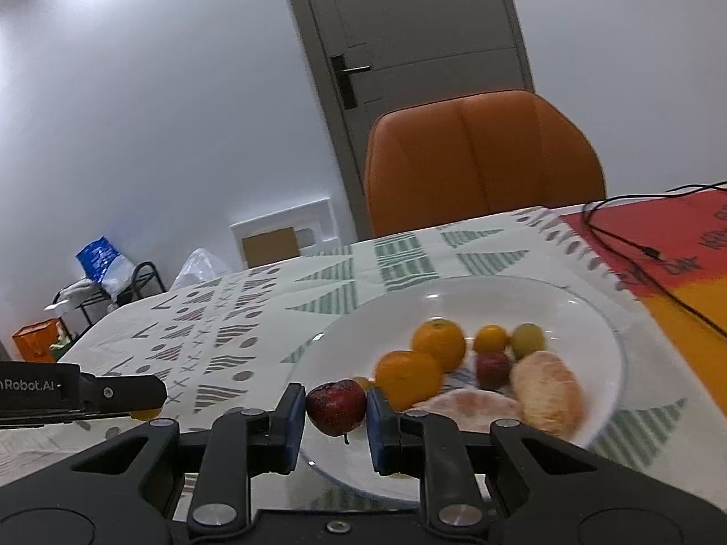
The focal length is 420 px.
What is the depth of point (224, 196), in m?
1.77
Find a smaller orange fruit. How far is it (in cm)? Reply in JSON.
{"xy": [440, 337], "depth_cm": 26.7}
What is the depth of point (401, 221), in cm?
71.5
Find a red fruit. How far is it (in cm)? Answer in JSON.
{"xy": [334, 405], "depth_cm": 12.3}
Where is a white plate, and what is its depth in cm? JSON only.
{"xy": [580, 335], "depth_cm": 23.2}
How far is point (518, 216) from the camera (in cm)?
50.6
